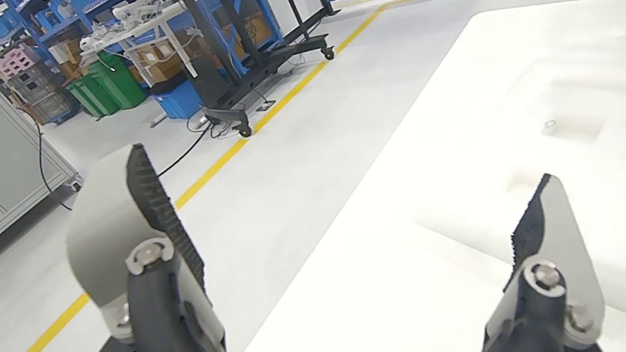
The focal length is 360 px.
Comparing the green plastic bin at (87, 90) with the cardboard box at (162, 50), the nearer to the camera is the cardboard box.
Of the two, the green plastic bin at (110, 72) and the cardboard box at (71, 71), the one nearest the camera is the green plastic bin.
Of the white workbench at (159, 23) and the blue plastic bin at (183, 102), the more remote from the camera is the blue plastic bin.
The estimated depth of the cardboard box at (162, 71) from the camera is 2.807 m.
